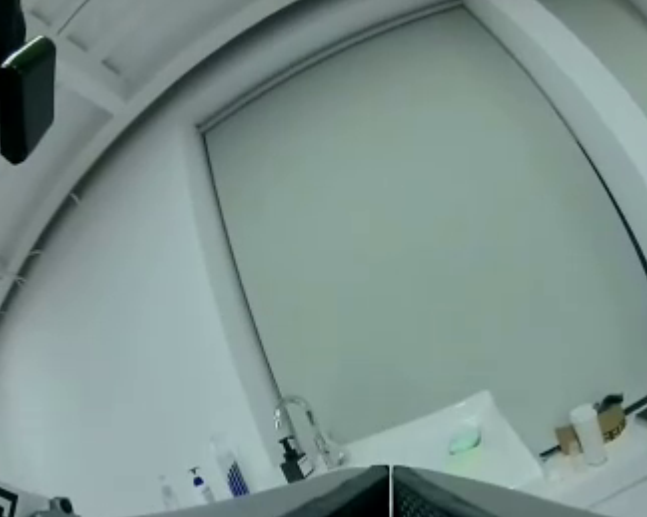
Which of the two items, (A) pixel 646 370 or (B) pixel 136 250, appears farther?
(B) pixel 136 250

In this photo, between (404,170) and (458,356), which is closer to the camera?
(458,356)

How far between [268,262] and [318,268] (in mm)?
235

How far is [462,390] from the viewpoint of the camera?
0.890m

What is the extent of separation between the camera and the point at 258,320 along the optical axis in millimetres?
1269

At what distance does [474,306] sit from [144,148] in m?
1.831

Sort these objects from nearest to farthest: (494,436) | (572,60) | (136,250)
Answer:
(494,436)
(572,60)
(136,250)

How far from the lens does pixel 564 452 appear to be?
0.657m

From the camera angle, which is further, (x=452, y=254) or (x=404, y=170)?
(x=404, y=170)

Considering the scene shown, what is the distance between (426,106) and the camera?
1.213m

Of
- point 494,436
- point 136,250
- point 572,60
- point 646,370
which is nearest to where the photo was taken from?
point 494,436

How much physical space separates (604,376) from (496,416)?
0.563 m

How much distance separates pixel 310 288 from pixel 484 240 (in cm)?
68.6

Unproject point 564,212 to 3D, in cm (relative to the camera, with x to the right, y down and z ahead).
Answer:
(85.6, -20.9, 89.5)

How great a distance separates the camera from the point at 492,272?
37.40 inches

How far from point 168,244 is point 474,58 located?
5.174 ft

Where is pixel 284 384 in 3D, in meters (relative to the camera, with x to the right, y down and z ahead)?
(-0.170, 0.494, 1.157)

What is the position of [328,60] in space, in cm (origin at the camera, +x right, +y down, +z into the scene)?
(-1.3, -101.6, 149.2)

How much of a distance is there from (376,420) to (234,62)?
1.793m

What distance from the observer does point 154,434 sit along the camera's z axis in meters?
1.165

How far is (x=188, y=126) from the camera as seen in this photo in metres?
1.626

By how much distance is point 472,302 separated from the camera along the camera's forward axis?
952mm

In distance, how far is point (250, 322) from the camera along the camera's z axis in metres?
1.270
